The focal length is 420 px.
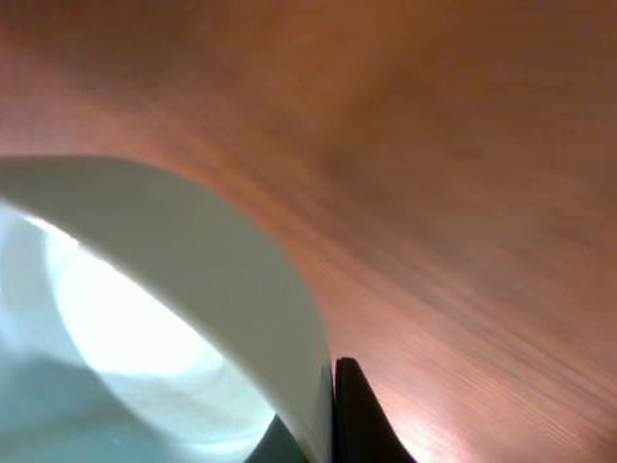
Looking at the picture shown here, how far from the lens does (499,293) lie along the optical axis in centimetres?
20.4

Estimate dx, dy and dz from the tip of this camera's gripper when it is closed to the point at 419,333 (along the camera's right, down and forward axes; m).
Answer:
(0.053, 0.019, 0.119)

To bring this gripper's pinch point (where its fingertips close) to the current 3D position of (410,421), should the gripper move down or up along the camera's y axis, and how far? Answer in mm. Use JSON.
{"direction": "down", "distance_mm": 74}

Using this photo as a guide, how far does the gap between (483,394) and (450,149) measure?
137 millimetres

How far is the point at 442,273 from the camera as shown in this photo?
0.665 feet

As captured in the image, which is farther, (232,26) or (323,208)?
(323,208)

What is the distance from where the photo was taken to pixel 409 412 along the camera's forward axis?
0.231 metres

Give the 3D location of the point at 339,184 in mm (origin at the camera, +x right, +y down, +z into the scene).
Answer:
(15, -22, 192)

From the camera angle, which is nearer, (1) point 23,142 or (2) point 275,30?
(2) point 275,30

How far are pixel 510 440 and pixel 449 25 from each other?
0.735 feet

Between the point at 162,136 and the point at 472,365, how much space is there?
0.193 m

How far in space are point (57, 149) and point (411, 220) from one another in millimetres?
167

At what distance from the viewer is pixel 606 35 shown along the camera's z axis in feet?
0.535

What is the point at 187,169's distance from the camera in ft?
0.641

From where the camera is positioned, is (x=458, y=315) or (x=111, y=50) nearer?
(x=111, y=50)

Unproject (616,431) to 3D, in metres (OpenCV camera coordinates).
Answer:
(0.176, 0.115, 0.226)

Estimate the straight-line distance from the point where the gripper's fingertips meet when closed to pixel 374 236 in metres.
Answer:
0.112

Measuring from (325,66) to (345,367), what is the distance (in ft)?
0.435

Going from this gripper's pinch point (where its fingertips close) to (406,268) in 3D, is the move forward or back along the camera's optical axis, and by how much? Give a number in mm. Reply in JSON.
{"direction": "forward", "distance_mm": 108}

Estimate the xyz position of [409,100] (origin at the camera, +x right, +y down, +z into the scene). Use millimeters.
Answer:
(44, -56, 178)

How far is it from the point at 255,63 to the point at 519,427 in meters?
0.238

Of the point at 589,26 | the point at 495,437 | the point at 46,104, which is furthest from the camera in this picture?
the point at 495,437

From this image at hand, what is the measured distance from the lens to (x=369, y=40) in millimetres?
171

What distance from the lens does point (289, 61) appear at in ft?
0.579

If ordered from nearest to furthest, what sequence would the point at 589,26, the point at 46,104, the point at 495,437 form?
the point at 589,26
the point at 46,104
the point at 495,437

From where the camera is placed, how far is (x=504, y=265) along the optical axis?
7.83 inches

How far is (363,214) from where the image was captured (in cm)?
19.6
